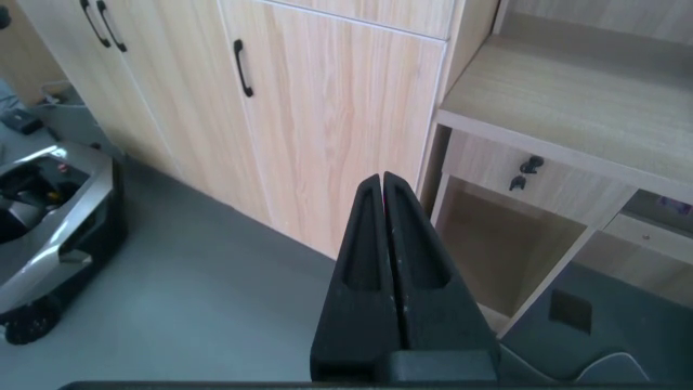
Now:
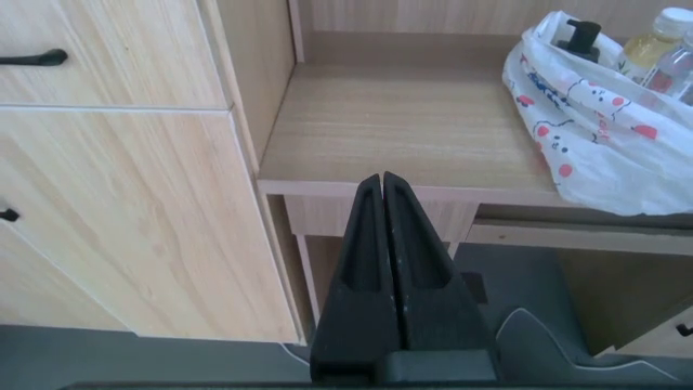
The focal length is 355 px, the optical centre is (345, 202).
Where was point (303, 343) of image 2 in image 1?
hidden
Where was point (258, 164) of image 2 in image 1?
[443, 97]
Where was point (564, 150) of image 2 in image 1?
out of view
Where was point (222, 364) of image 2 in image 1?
[327, 276]
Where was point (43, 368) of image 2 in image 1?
[206, 225]
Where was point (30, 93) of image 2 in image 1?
out of view
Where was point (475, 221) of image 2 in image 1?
[623, 211]
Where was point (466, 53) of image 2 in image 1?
[669, 60]
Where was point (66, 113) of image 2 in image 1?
[328, 18]
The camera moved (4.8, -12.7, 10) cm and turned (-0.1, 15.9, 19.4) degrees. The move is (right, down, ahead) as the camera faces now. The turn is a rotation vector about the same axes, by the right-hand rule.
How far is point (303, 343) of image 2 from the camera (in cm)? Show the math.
Match in image 1: hidden, so can't triangulate
Depth ≈ 84.0 cm
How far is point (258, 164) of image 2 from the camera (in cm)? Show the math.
Match in image 1: (443, 97)
Lens distortion: small
Corrected for the turn = (443, 97) rotated by (0.1, -15.9, -19.4) degrees = (305, 89)
Disparity in y = 89 − 164 = -75 px
Pixels from centre = 89 − 202 = -113 px
Depth = (focal length × move down − pixels from centre × move ahead) ÷ disparity = (355 × (-12.7) − (-113) × 10) ÷ (-75) = (-4508.5 − (-1130)) ÷ (-75) = -3378.5 ÷ (-75) = 45.0 cm
